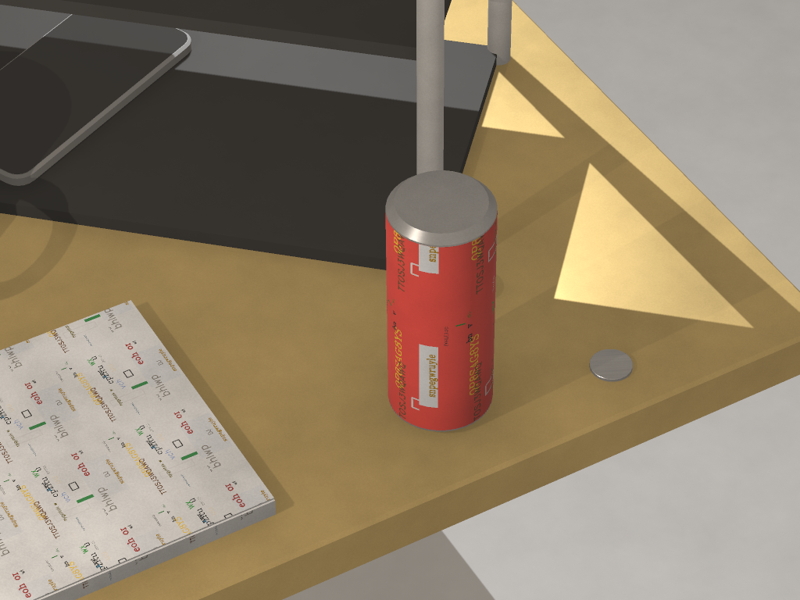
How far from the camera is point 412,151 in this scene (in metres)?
1.471

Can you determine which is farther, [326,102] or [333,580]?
[333,580]

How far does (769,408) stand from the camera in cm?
230.3

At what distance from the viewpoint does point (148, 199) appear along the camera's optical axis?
56.82 inches

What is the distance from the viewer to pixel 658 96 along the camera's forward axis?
2.612 meters

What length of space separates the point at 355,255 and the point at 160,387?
0.461ft

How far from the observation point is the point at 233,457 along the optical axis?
130.0 cm

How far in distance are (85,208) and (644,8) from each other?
1366 millimetres

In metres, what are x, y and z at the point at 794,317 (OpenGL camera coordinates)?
(0.207, -0.009, -1.385)

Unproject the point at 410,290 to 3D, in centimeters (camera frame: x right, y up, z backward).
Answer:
(0.5, 0.5, -126.0)

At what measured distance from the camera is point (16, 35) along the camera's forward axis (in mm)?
1549

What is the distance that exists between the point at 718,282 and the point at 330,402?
0.222 m

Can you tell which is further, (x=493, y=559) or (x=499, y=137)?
(x=493, y=559)

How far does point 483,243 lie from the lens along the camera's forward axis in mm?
1245

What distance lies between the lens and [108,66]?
4.967 ft

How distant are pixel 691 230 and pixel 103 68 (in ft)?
1.147

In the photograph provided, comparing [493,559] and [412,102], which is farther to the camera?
[493,559]
